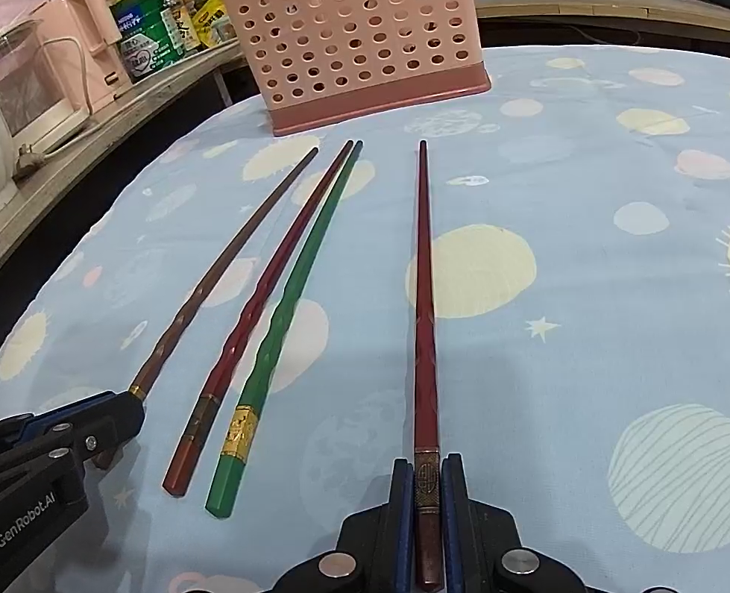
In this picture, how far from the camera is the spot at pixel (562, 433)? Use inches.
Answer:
4.7 inches or so.
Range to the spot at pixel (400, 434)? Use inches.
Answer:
About 5.4 inches from the camera.
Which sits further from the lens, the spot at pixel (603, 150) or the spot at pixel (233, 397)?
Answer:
I'd go with the spot at pixel (603, 150).
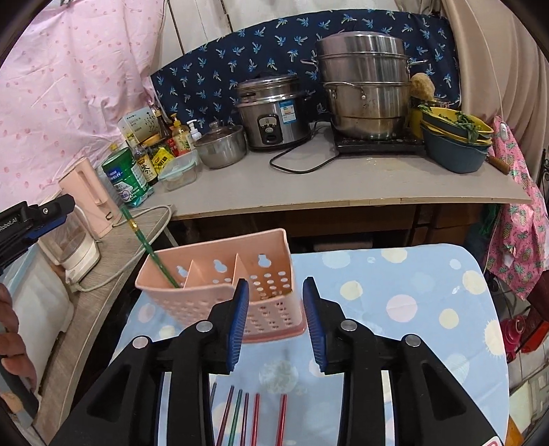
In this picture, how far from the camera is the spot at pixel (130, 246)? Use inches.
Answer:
17.1 inches or so.
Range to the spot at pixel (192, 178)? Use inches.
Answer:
About 26.8 inches from the camera.
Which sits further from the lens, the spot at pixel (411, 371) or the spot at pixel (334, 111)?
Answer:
I'd go with the spot at pixel (334, 111).
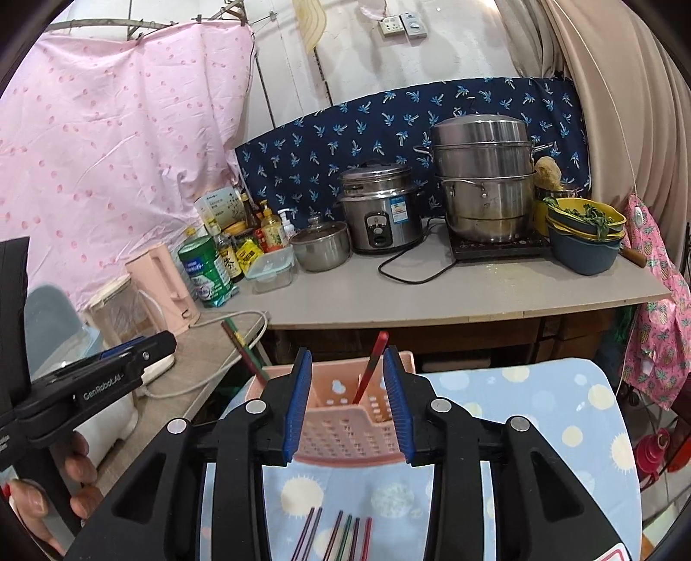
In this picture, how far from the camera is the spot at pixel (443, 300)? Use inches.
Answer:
20.9 inches or so.
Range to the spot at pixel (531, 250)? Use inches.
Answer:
About 22.1 inches from the camera.
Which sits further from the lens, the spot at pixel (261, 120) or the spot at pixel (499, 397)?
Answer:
I'd go with the spot at pixel (261, 120).
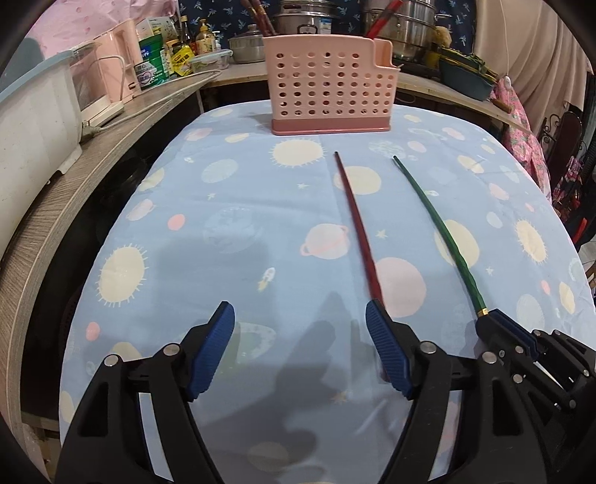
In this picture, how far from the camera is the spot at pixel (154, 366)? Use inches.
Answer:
2.4 inches or so.
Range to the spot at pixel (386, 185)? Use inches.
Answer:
About 8.7 inches from the camera.
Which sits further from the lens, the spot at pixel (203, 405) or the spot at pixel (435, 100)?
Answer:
I'd go with the spot at pixel (435, 100).
